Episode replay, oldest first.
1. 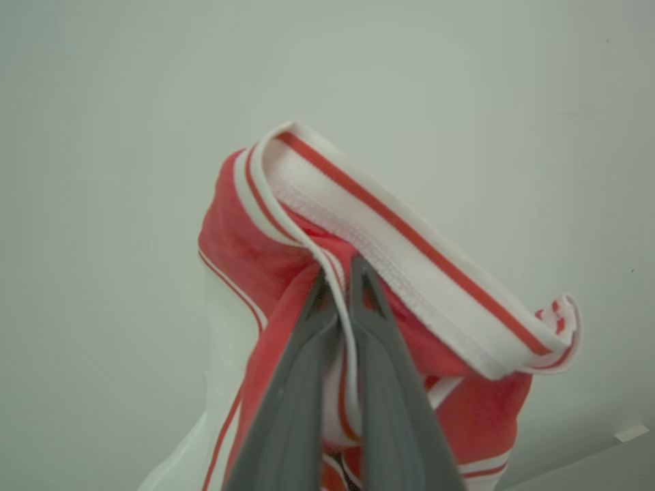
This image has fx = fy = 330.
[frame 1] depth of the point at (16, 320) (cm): 41.6
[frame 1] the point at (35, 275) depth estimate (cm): 41.7
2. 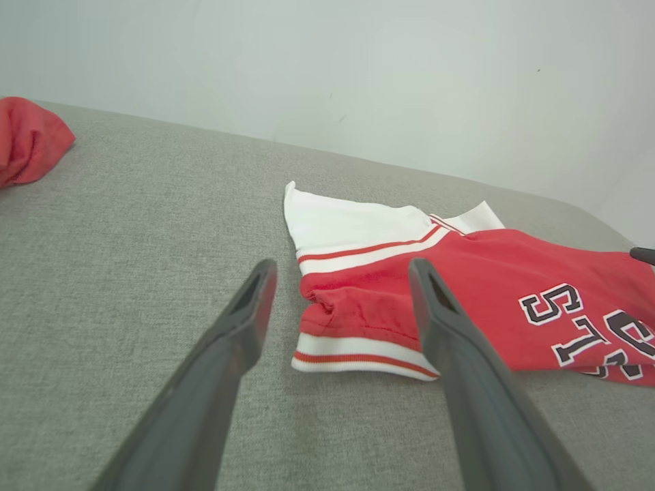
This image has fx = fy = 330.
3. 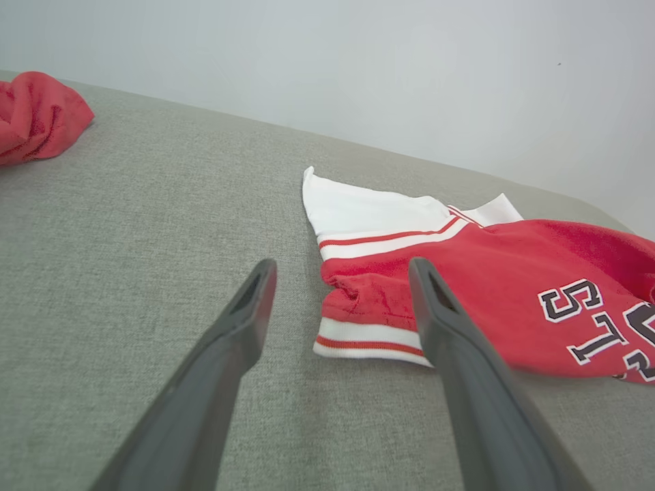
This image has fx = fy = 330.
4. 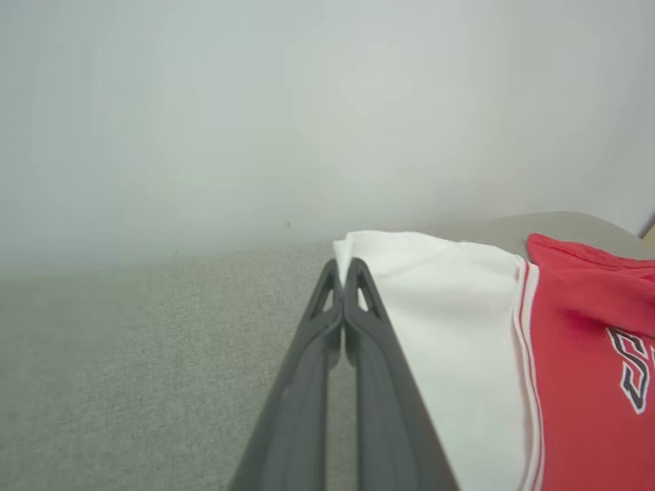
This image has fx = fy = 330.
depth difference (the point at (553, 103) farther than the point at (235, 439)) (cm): 45.0
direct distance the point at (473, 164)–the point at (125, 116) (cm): 57.0
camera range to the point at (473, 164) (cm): 63.1
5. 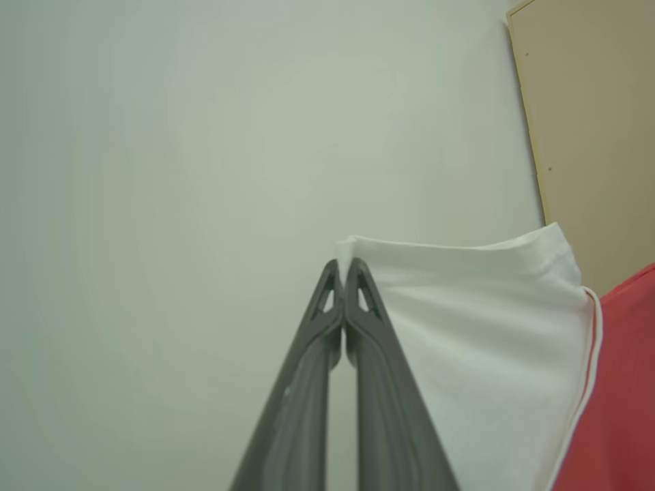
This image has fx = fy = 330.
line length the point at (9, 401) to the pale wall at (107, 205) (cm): 27.4
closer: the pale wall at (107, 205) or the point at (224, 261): pale wall at (107, 205)
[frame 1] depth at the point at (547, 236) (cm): 55.0
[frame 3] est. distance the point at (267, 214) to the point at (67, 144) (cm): 14.8
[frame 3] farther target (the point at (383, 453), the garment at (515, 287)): garment at (515, 287)
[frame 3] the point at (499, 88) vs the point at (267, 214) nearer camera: point at (267, 214)
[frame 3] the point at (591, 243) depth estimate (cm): 27.6
